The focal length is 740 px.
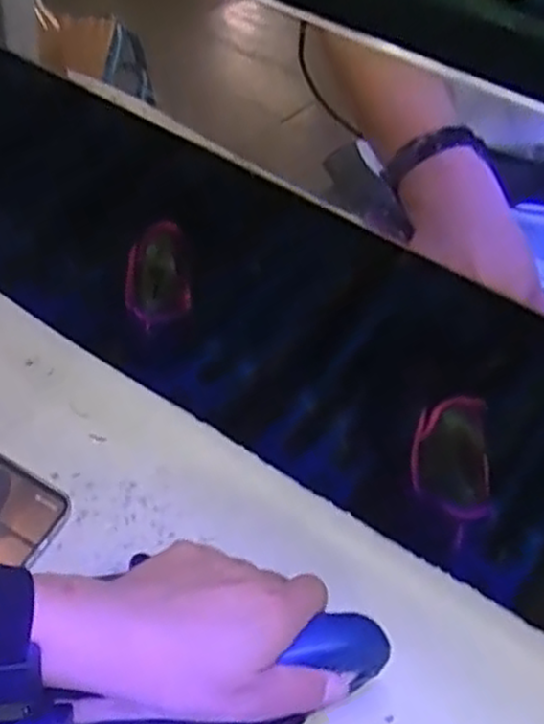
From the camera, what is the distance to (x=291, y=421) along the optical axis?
0.649m

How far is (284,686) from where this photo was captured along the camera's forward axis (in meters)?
0.372

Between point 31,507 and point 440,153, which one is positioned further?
point 440,153

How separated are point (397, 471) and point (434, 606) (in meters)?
0.149

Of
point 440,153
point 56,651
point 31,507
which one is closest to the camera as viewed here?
point 56,651

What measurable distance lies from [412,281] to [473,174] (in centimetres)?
18.1

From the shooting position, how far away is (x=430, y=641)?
0.488 metres

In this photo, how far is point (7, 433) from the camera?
54.2 centimetres

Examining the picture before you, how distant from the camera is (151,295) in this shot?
2.065 ft

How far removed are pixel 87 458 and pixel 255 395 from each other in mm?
175

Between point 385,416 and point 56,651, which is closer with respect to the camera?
point 56,651

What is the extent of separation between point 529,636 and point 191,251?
17.54 inches

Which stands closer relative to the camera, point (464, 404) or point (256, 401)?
point (464, 404)

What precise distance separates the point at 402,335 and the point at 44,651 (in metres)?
0.477

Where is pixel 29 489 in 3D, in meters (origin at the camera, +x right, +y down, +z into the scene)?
(-0.172, 0.091, 0.498)

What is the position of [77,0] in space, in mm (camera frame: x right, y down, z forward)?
(-241, -432, 928)

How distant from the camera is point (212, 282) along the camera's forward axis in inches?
28.54

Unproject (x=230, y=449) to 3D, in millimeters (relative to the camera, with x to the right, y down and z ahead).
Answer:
(-32, 67, 543)

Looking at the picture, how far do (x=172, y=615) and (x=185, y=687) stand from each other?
0.114 ft

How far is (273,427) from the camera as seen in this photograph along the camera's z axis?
641 mm

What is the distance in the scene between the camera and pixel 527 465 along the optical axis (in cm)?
64.9

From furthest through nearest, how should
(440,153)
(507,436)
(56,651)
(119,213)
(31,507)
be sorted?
(119,213)
(507,436)
(440,153)
(31,507)
(56,651)

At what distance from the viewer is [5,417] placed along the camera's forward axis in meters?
0.551
